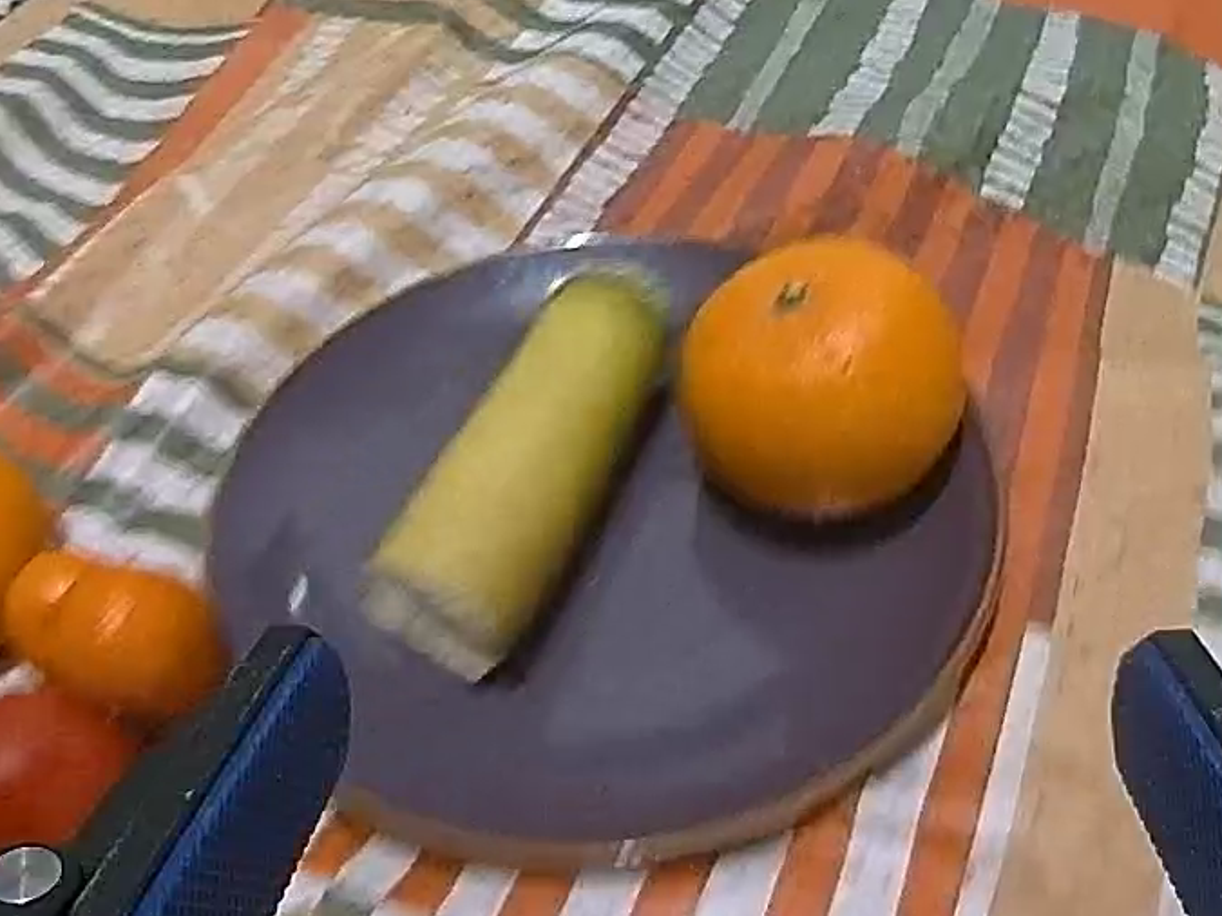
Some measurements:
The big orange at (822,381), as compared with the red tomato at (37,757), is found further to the right in the image.
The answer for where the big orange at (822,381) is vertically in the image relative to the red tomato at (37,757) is up.
